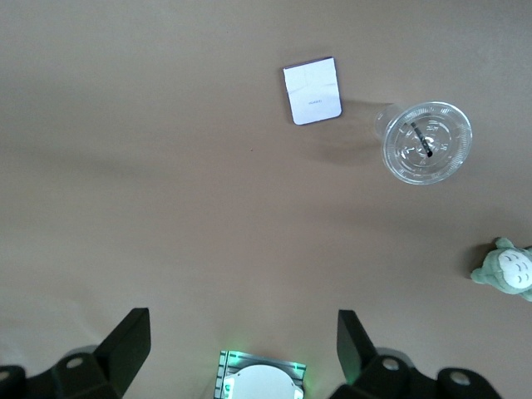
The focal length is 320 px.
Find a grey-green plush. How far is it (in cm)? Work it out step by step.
Position in the image: (507, 271)
Edges: (500, 290), (515, 247)
Apparent span = √((515 − 500)² + (290 − 247)²) = 46 px
Physical span ≈ 7.7 cm
Distance = focal length × physical span ÷ apparent span = 320 × 7.7 ÷ 46 = 53.6 cm
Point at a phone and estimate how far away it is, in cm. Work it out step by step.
Position in the image: (312, 90)
Edges: (307, 63), (320, 120)
Apparent span = √((320 − 307)² + (120 − 63)²) = 58 px
Physical span ≈ 8.5 cm
Distance = focal length × physical span ÷ apparent span = 320 × 8.5 ÷ 58 = 46.9 cm
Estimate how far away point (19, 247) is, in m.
0.647
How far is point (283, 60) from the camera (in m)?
0.480
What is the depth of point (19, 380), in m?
0.101
